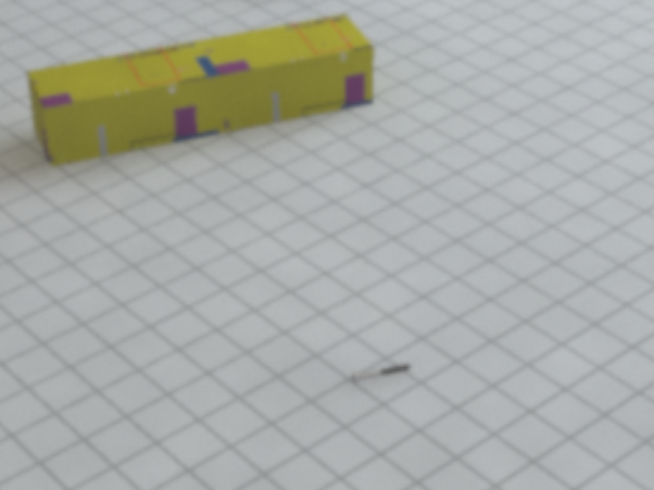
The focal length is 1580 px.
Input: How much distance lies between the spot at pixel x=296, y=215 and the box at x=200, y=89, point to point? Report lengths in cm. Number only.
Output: 9.9
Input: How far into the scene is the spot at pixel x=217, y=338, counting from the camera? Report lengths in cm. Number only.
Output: 73.3
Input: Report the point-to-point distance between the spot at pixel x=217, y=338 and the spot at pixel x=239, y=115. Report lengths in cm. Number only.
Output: 18.7
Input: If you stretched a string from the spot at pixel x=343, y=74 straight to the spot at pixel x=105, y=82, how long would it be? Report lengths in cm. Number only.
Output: 13.4
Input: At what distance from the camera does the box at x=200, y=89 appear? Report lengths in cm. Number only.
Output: 86.2
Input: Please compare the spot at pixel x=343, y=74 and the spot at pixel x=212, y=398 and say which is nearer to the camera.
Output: spot at pixel x=212, y=398
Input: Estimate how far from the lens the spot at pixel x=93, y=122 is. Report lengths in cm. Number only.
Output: 84.9
